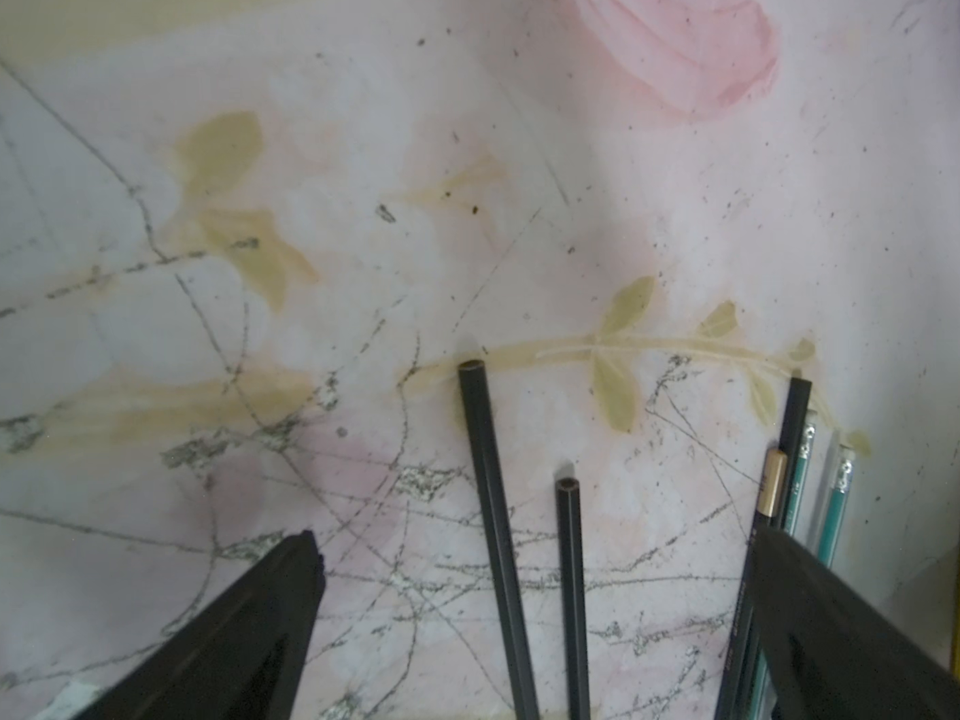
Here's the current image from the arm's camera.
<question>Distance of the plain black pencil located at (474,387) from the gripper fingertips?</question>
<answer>~1.7 inches</answer>
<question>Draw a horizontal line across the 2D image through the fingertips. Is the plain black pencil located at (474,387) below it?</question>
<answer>no</answer>
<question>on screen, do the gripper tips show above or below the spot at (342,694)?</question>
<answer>above</answer>
